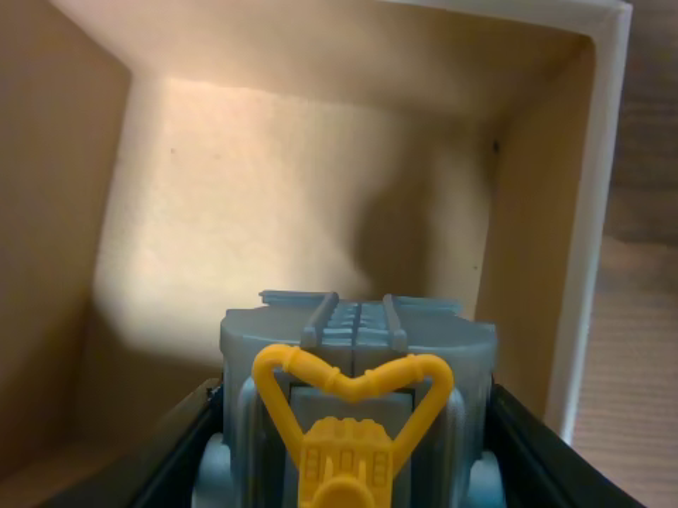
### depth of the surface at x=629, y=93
The camera is 21.2 centimeters from the surface at x=629, y=93.

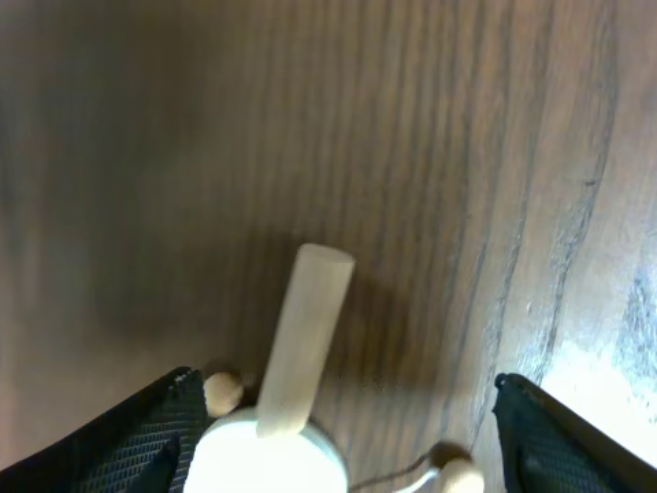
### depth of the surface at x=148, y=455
The camera is 7.5 centimeters from the surface at x=148, y=455.

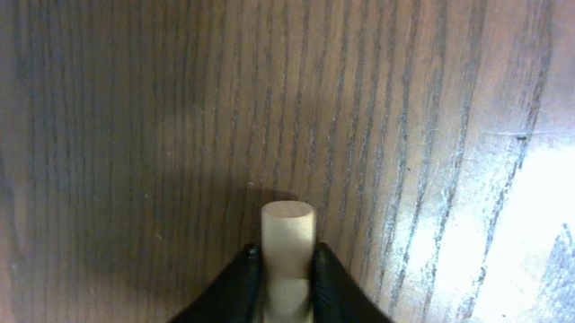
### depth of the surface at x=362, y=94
The camera is 8.7 centimeters from the surface at x=362, y=94.

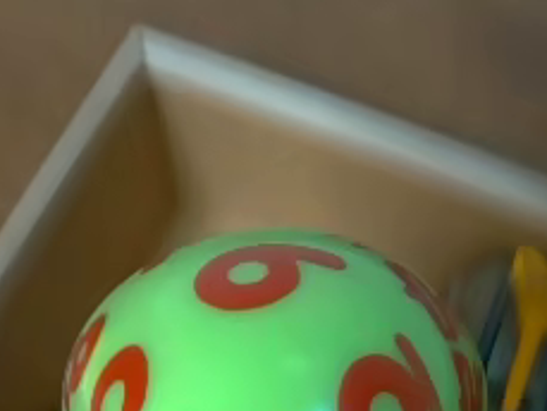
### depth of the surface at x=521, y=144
The camera is 35.6 centimeters from the surface at x=521, y=144.

